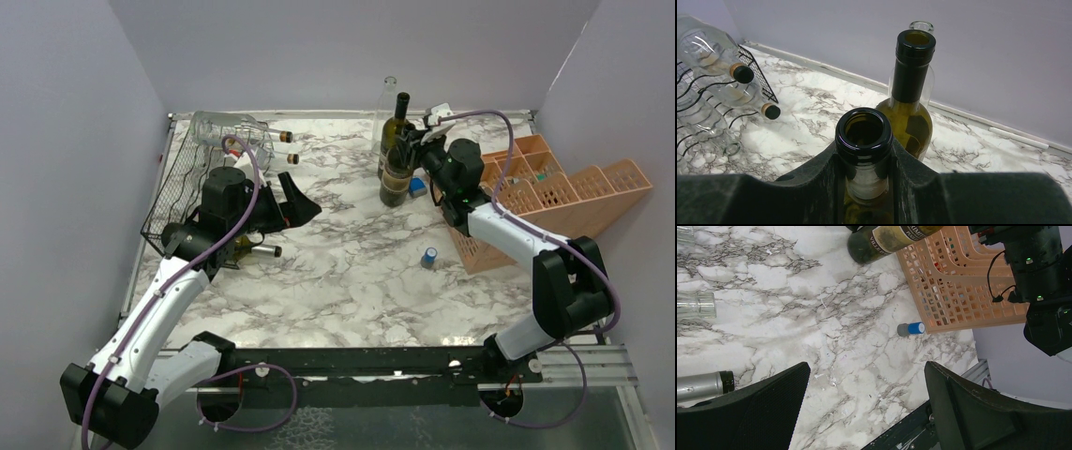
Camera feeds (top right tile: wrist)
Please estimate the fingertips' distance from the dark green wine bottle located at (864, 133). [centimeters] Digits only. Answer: 3.3
